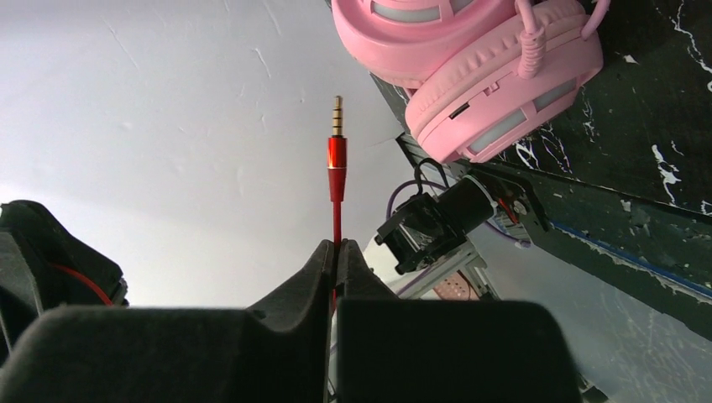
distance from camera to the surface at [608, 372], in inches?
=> 20.6 inches
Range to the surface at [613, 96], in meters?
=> 0.205 meters
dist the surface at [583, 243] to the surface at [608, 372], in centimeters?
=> 31.3 centimeters
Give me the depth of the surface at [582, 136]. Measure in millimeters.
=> 248 millimeters
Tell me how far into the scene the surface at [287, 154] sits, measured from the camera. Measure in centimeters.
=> 72.2 centimeters
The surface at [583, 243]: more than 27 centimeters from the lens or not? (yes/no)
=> yes
